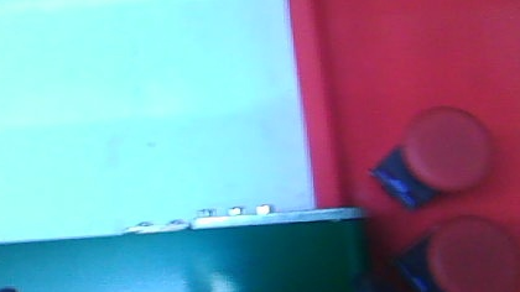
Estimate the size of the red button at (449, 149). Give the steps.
Real size ≈ 3.7 cm
Edges: (401, 149), (490, 149)
Apparent size = 490 - 401 = 89 px
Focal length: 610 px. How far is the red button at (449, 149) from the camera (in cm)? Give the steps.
Depth = focal length × real size / apparent size = 610 × 3.7 / 89 = 25.4 cm
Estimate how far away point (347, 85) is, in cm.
35.5
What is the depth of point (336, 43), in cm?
36.0
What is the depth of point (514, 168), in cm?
33.8
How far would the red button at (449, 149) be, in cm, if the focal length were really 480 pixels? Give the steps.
Depth = focal length × real size / apparent size = 480 × 3.7 / 89 = 20.0 cm
